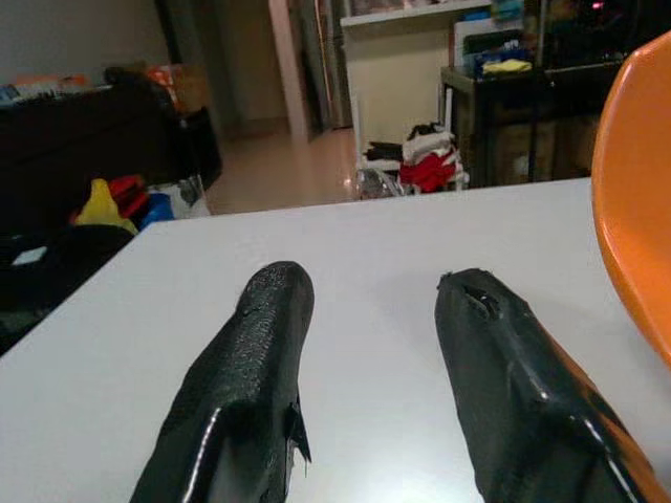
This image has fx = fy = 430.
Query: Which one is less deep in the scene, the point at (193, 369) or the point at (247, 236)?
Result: The point at (193, 369) is closest.
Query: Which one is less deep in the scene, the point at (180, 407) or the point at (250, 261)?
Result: The point at (180, 407) is closest.
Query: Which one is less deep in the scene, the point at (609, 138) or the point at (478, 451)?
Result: The point at (478, 451) is closest.
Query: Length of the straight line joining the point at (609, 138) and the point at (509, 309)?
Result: They're about 153 millimeters apart.
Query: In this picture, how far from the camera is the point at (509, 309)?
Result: About 74 millimeters.
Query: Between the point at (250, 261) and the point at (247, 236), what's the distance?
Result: They're about 64 millimeters apart.
